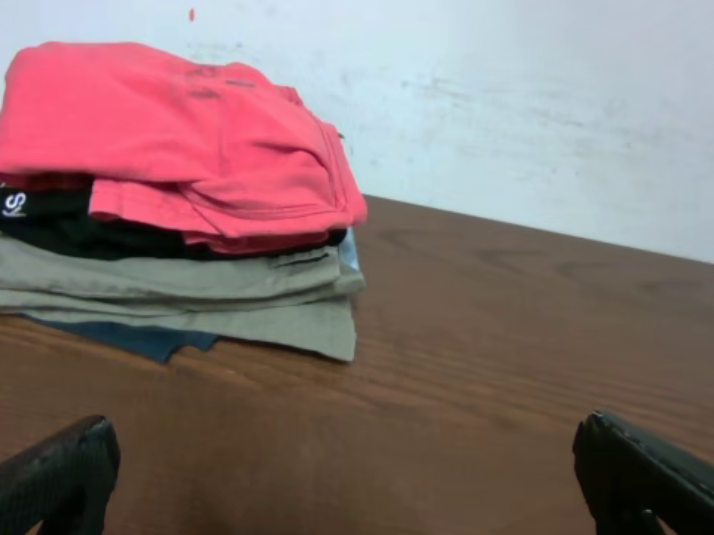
[request] Say how far the spot at pixel <356, 98> is from the spot at pixel <314, 296>. In mm, please.
[reply] 292
[request] What's farther from the viewpoint: the spot at pixel <628, 461> or the spot at pixel <457, 143>?
[reply] spot at pixel <457, 143>
[request] Between the spot at pixel <457, 143> and the spot at pixel <628, 461>, how far is it (mm)?
[reply] 528
